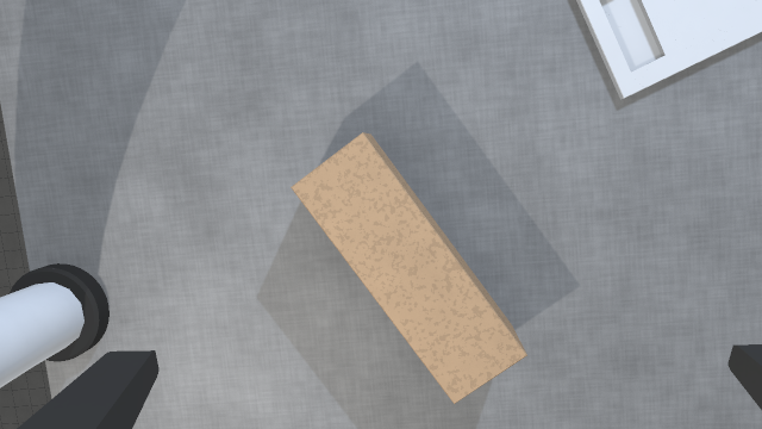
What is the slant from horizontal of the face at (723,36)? 0°.
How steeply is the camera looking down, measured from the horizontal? 82°.
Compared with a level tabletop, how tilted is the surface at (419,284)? 0°.
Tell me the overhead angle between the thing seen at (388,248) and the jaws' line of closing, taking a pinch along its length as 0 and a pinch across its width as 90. 54°.
